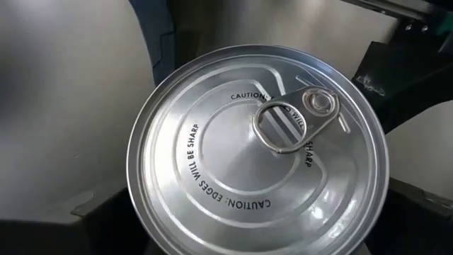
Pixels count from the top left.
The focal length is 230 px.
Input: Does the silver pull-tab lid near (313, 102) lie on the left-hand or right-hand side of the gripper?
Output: That's right.
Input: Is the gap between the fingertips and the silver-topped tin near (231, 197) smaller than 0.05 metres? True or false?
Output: True.
